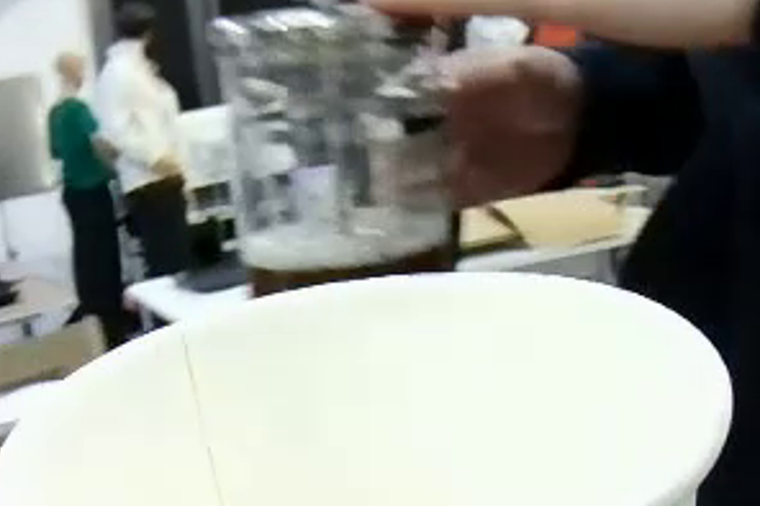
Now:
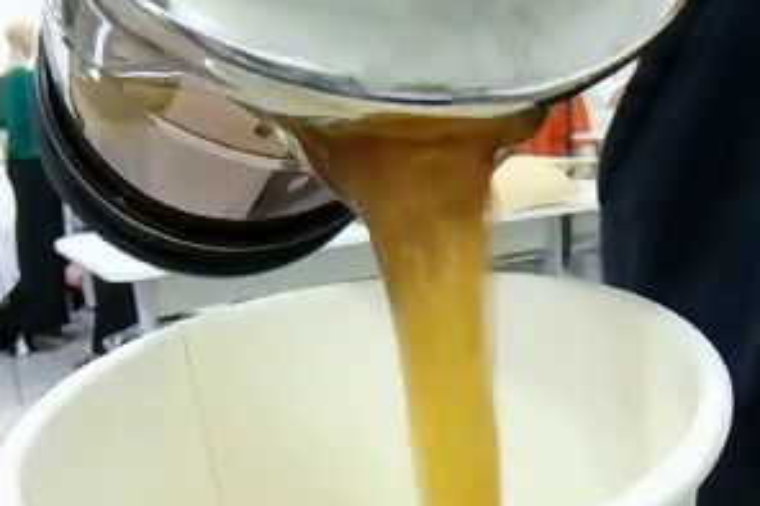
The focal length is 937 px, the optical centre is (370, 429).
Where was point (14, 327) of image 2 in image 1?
hidden
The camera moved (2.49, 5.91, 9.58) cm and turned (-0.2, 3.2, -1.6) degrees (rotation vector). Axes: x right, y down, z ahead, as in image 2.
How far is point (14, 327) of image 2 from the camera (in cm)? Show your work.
In image 1: hidden, so can't triangulate
Depth by eye ≈ 460.9 cm
